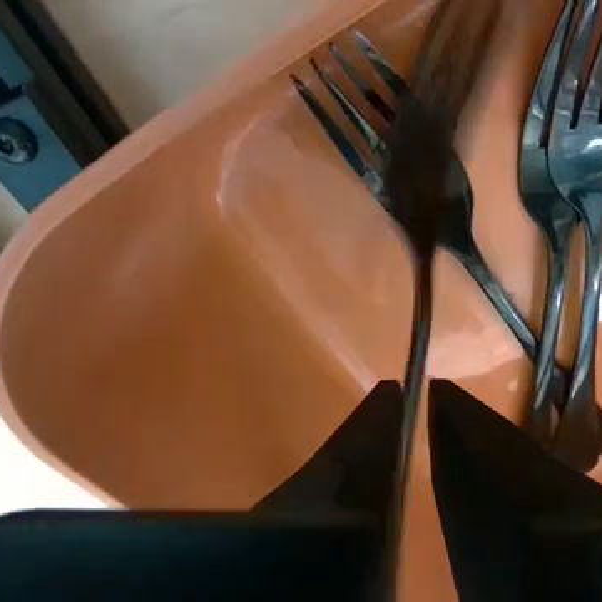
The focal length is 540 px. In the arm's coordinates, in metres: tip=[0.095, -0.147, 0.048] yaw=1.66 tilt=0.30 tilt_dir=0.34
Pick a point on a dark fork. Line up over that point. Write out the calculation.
Dark fork: pixel (410, 218)
Where the gripper would land: (380, 248)
Offset right in the image: about 0.008 m
Offset up in the image: about 0.010 m
Image right, in the arm's axes = (cos(yaw), sin(yaw)) = (cos(1.66), sin(1.66)) = (-0.089, 0.996)
Image up, in the arm's axes = (-sin(yaw), cos(yaw)) = (-0.996, -0.089)
Move = offset right * image right + offset up * image up = 0.008 * (-0.089, 0.996) + 0.010 * (-0.996, -0.089) = (-0.011, 0.007) m
Target = tip + move = (0.095, -0.147) + (-0.011, 0.007) = (0.084, -0.140) m
Distance to move = sqrt((-0.011)^2 + 0.007^2) = 0.013 m
Lined up already (within 0.02 m)? 0.013 < 0.02, so yes
